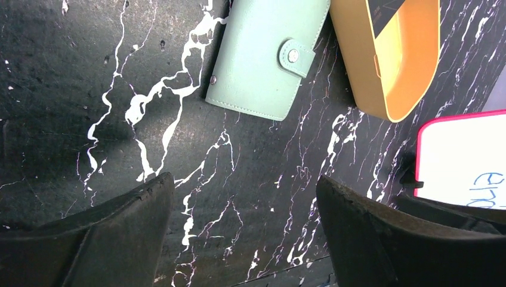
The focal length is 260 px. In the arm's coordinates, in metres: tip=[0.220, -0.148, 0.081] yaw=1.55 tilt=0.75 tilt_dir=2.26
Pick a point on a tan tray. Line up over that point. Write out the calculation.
Tan tray: pixel (391, 62)
Where the gripper would land: (195, 140)
Error right in the picture ~ 0.247 m
Error up in the picture ~ 0.045 m
Picture right, in the arm's axes = (cos(yaw), sin(yaw)) = (cos(1.55), sin(1.55)) = (0.021, 1.000)
Picture up, in the arm's axes = (-sin(yaw), cos(yaw)) = (-1.000, 0.021)
Move = error right * picture right + error up * picture up = 0.247 * (0.021, 1.000) + 0.045 * (-1.000, 0.021) = (-0.040, 0.248) m
Goal = tip + move = (0.220, -0.148) + (-0.040, 0.248) = (0.180, 0.100) m
Distance to move = sqrt((-0.040)**2 + 0.248**2) = 0.251 m
Lined up before moving (within 0.02 m)? 0.251 >= 0.02, so no
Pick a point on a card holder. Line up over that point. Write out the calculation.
Card holder: pixel (266, 54)
Where the gripper would land: (195, 140)
Error right in the picture ~ 0.052 m
Error up in the picture ~ 0.062 m
Picture right, in the arm's axes = (cos(yaw), sin(yaw)) = (cos(1.55), sin(1.55)) = (0.021, 1.000)
Picture up, in the arm's axes = (-sin(yaw), cos(yaw)) = (-1.000, 0.021)
Move = error right * picture right + error up * picture up = 0.052 * (0.021, 1.000) + 0.062 * (-1.000, 0.021) = (-0.061, 0.053) m
Goal = tip + move = (0.220, -0.148) + (-0.061, 0.053) = (0.159, -0.095) m
Distance to move = sqrt((-0.061)**2 + 0.053**2) = 0.081 m
Lined up before moving (within 0.02 m)? 0.081 >= 0.02, so no
